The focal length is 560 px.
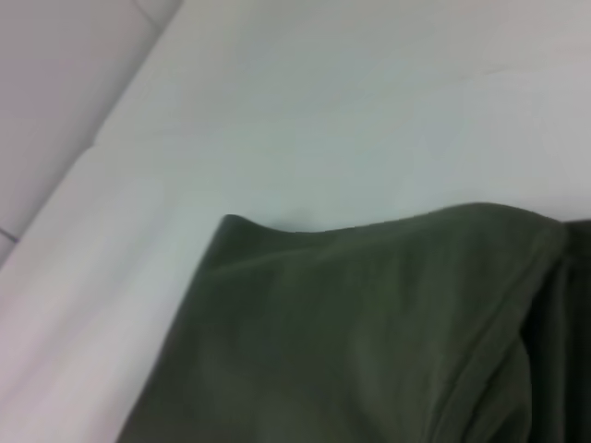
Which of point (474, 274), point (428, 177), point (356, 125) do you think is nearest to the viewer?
point (474, 274)

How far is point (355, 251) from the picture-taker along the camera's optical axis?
13.58 inches

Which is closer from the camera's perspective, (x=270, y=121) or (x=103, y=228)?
(x=270, y=121)

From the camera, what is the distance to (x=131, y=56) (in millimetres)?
839

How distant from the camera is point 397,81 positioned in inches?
16.59

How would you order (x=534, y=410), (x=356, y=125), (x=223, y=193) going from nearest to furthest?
(x=534, y=410) < (x=356, y=125) < (x=223, y=193)

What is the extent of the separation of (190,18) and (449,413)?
28.94 inches

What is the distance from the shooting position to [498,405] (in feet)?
0.775

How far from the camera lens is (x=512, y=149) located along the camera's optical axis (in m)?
0.316

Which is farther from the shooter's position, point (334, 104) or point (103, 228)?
point (103, 228)

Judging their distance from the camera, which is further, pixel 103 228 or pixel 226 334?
pixel 103 228

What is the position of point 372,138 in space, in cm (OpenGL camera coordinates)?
(5.2, 6.1, -39.9)

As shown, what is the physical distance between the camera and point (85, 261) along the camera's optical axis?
57.6 cm

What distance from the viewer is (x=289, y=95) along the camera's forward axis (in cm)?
51.2

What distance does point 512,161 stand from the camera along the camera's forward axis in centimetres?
31.1

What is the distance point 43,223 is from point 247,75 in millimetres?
332

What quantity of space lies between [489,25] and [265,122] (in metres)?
0.207

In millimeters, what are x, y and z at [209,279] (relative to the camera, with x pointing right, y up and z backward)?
(-68, -42, -419)

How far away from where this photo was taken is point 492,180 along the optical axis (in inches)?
12.28

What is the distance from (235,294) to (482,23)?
0.850 ft

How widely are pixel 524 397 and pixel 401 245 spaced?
0.379 ft

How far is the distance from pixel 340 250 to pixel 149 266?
211 mm

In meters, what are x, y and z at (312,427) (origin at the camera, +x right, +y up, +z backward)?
(0.006, -0.106, -0.292)
